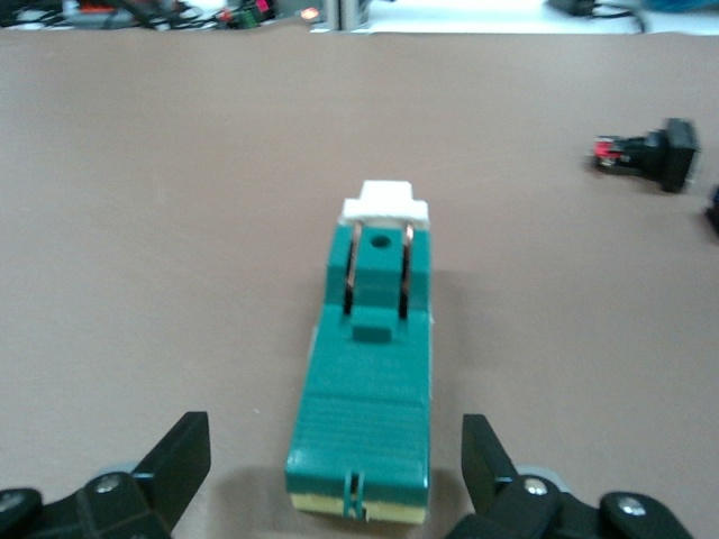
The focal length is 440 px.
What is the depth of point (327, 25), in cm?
60.6
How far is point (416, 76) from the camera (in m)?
0.473
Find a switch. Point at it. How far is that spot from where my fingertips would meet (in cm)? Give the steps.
Where the fingertips would meet: pixel (335, 438), depth ~ 16.4 cm
Switch: pixel (365, 393), depth ~ 14.6 cm
Forward = object depth - fingertip depth = 14.6 - 16.4 = -1.8 cm
Right of the fingertips ~ 1.1 cm
Down from the fingertips ~ -2.2 cm
Straight-line distance = sqrt(forward**2 + right**2 + down**2) = sqrt((-1.8)**2 + 1.1**2 + (-2.2)**2) = 3.0 cm
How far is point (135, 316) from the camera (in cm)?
21.5
